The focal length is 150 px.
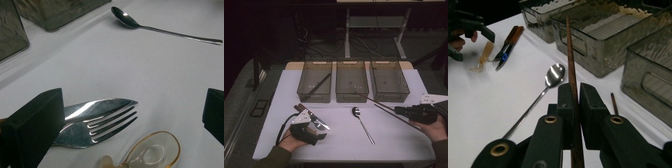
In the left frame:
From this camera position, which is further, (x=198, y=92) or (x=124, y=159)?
(x=198, y=92)

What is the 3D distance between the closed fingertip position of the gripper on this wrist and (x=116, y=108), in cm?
3.8

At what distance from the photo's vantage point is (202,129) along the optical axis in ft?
0.462

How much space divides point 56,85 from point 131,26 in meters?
0.145

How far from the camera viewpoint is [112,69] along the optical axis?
18.0 centimetres

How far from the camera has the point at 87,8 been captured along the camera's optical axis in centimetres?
24.1

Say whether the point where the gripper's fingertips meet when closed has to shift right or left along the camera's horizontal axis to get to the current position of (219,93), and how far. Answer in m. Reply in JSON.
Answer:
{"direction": "right", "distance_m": 0.036}

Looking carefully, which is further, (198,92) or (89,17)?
(89,17)

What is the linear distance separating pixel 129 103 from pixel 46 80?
0.292 ft

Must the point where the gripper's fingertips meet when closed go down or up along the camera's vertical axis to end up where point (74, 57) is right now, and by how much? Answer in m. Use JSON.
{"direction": "up", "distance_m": 0.040}

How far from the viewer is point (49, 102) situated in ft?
0.254

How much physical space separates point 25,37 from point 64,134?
0.410 ft

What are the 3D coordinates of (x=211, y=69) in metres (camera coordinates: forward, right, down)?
(0.196, 0.133, -0.020)

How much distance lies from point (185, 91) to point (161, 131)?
6.1 centimetres

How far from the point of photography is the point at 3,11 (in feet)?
0.479

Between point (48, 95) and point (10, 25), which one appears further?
point (10, 25)

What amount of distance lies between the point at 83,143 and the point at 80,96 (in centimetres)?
4.8

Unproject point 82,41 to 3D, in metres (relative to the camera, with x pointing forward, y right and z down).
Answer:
(0.206, -0.040, -0.057)

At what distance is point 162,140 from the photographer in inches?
5.15

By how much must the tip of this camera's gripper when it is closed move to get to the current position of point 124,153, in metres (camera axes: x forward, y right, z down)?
(0.009, -0.005, 0.049)

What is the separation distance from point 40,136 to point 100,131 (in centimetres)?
6.6

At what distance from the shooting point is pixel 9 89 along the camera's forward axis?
0.150 metres

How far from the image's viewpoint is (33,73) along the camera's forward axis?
0.165 m

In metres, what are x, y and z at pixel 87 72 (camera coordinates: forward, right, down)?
(0.173, -0.027, -0.013)

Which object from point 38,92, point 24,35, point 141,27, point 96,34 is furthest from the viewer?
point 141,27

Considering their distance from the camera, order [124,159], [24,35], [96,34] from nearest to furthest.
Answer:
[124,159], [24,35], [96,34]

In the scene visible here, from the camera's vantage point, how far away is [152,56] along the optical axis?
7.92 inches
